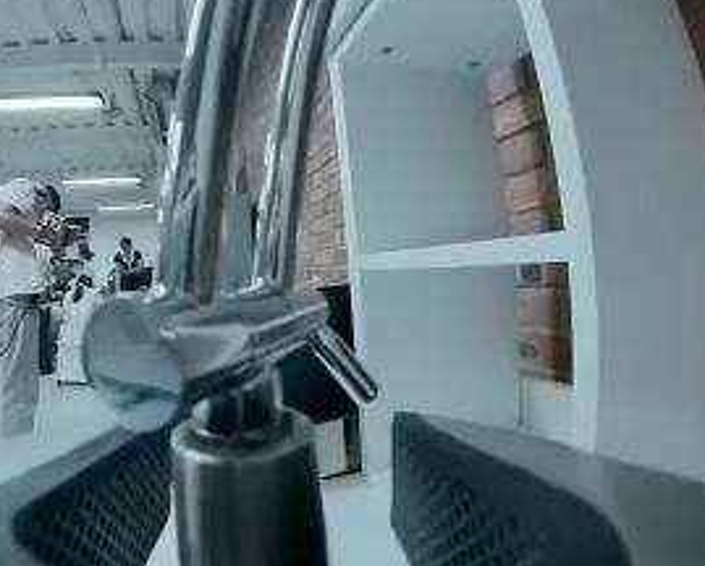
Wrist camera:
1. The spot at (17, 166) is how far from the camera? Measure in mm. Reply in plain English.
Estimated at 2879mm.
2. Tell me which of the spot at (158, 37) and the spot at (378, 420) is more distant from the lens. Reply in plain English.
Probably the spot at (158, 37).
3. what depth is the spot at (488, 323) at
Measure in mm. Reply in plain English.
I'd say 492mm.
